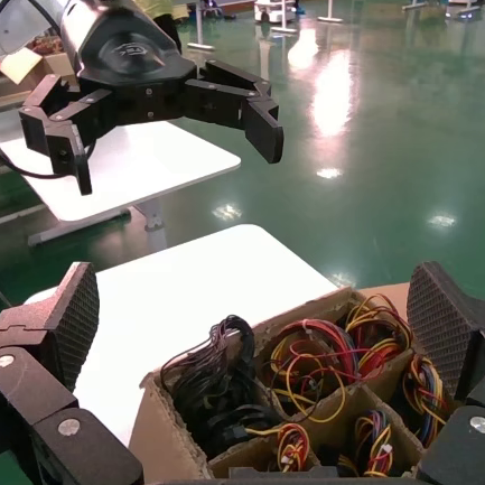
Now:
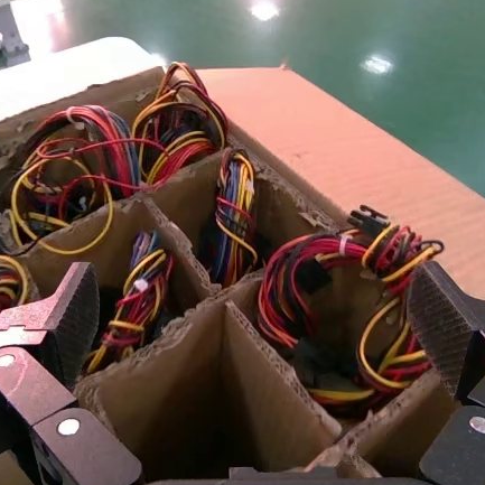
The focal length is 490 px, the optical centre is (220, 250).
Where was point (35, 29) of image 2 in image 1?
hidden
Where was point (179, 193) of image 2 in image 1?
[380, 379]
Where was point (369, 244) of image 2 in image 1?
out of view
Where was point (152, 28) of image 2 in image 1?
[246, 197]
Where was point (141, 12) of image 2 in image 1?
[235, 184]
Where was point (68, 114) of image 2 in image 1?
[304, 324]
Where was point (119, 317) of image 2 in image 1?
[374, 469]
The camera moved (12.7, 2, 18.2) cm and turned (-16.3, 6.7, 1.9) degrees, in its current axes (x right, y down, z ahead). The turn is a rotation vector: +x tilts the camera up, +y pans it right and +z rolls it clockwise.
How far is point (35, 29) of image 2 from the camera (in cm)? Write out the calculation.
Match in image 1: hidden, so can't triangulate
Depth by eye ~ 220.5 cm
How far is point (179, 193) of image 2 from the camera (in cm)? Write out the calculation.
Match in image 1: (380, 379)
Lens distortion: small
With the camera's turn undone = (380, 379) rotated by (16.3, -6.7, -1.9) degrees = (316, 231)
Shift in x = 316 - 179 = 137 px
Pixels from centre = 316 - 220 = 96 px
Depth = (focal length * move right - pixels from centre * move ahead) / shift = (490 * 12.7 - 96 * 18.2) / 137 = (6223 - 1747.2) / 137 = 4475.8 / 137 = 32.7 cm
